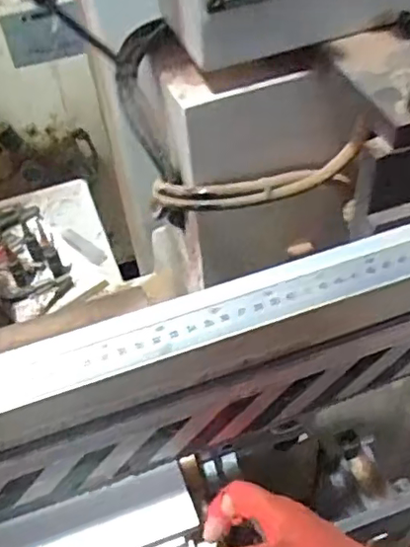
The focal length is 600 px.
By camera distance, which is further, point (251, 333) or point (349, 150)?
point (349, 150)

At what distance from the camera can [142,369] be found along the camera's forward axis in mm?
323

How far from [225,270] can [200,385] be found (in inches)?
6.32

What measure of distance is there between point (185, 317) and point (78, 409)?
7.9cm

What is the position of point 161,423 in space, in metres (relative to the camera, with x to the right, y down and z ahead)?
(-0.028, 0.095, 0.369)

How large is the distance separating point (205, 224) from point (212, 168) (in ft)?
0.227

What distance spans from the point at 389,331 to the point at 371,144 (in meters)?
0.121

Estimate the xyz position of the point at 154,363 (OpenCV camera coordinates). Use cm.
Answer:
(-2.8, 5.0, 32.4)

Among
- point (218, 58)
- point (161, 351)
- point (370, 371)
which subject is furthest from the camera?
point (370, 371)

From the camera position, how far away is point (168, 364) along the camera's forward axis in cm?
32.9

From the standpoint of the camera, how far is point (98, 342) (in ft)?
1.059

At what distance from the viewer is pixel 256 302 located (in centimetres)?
33.5

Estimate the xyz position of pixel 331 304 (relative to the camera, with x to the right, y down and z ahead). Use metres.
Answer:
(0.072, 0.019, 0.340)

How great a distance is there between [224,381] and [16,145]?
1.286 metres

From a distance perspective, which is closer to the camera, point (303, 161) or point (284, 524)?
point (284, 524)

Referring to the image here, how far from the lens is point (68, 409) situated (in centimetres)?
32.5

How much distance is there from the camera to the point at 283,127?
413mm

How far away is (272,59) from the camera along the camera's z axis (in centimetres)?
38.3

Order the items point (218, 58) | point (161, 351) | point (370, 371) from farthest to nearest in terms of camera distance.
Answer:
1. point (370, 371)
2. point (218, 58)
3. point (161, 351)

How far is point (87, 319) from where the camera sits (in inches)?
22.03

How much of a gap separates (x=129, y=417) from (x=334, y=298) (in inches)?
5.50

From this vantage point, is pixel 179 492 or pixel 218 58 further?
pixel 179 492

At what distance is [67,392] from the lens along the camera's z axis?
1.033ft
